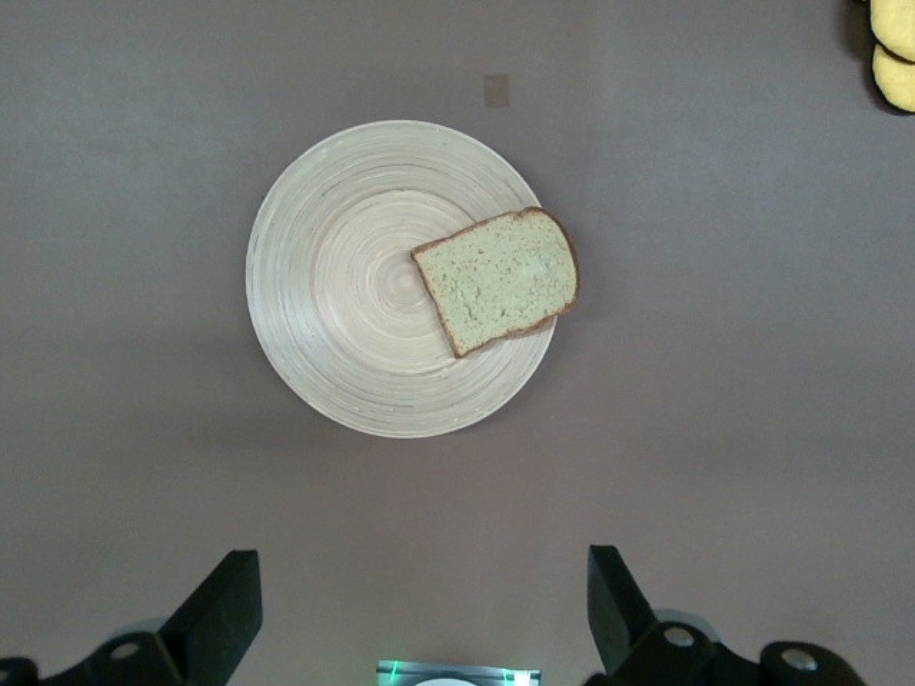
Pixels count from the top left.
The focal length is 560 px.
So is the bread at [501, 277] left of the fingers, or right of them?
right
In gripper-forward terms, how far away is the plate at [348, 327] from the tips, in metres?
0.404 metres
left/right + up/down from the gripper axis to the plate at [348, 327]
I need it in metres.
0.106 metres left, 0.049 metres up
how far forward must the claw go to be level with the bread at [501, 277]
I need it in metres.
0.362 metres
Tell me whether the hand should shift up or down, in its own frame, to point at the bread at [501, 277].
up
